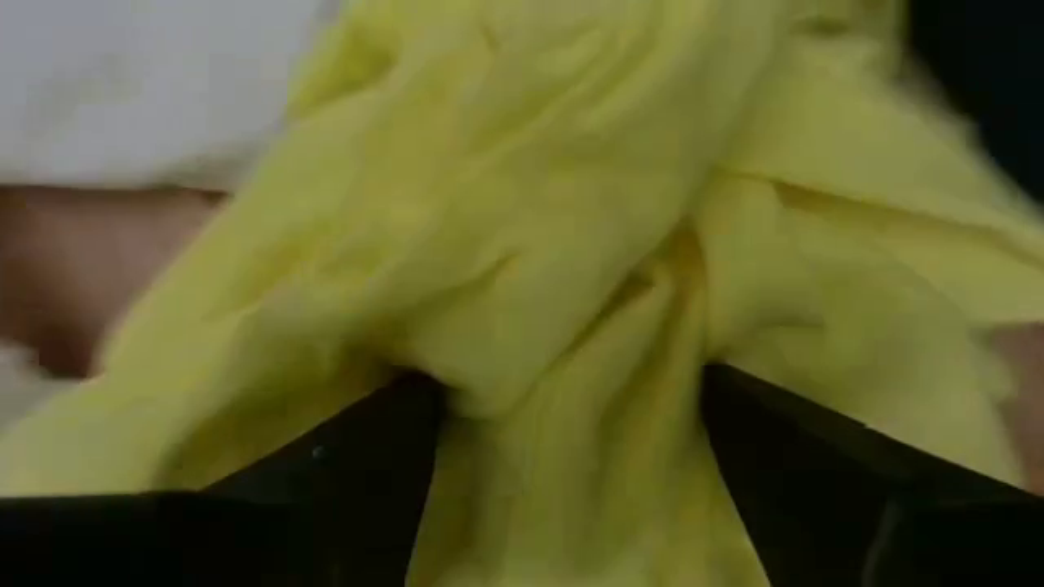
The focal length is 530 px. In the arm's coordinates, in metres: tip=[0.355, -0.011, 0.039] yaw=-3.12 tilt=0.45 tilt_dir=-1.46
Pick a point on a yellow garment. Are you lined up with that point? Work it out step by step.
Yellow garment: at (539, 245)
Spot straight below the gripper: (582, 385)
Offset right in the picture ≈ -0.009 m
Offset up in the picture ≈ 0.026 m
Picture right, in the arm's axes = (cos(yaw), sin(yaw)) = (cos(-3.12), sin(-3.12)) = (-1.000, -0.022)
Picture up, in the arm's axes = (-sin(yaw), cos(yaw)) = (0.022, -1.000)
Move = offset right · picture right + offset up · picture up = -0.009 · (-1.000, -0.022) + 0.026 · (0.022, -1.000) = (0.010, -0.026) m
Target = tip + move = (0.355, -0.011) + (0.010, -0.026) = (0.365, -0.037) m
Distance to move = √(0.010² + (-0.026)²) = 0.028 m
Lined up (within 0.02 m)? 0.028 ≥ 0.02, so no
